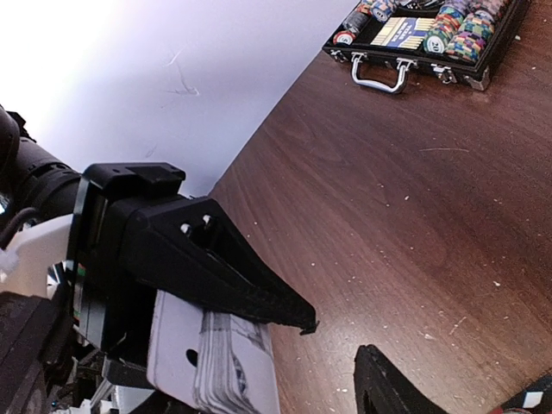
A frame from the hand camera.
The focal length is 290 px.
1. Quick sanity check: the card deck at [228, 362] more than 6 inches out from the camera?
No
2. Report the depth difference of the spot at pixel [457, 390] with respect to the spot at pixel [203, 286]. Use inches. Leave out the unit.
2.5
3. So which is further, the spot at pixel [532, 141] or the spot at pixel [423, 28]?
spot at pixel [423, 28]
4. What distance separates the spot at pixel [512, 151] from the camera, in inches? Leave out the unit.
7.8
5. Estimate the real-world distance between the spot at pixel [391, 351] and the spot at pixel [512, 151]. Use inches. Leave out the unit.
8.0
